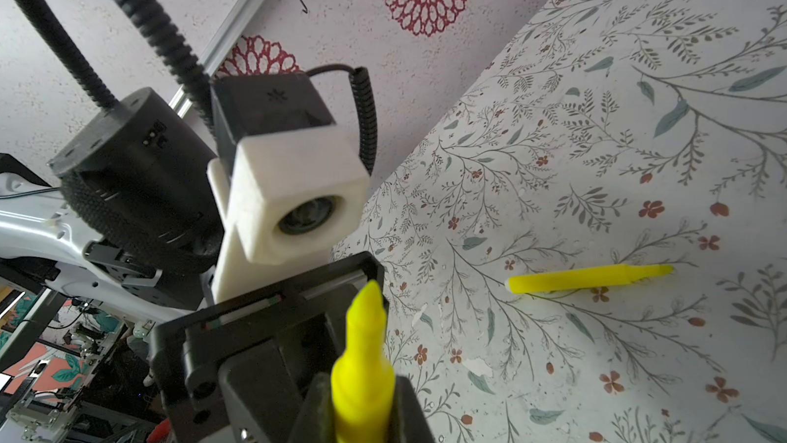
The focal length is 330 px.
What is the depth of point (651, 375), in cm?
22.1
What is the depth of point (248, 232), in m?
0.087
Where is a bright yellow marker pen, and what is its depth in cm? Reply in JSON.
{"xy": [364, 376], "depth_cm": 6.7}
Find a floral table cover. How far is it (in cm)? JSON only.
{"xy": [639, 139], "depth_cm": 31.4}
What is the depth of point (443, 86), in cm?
68.3
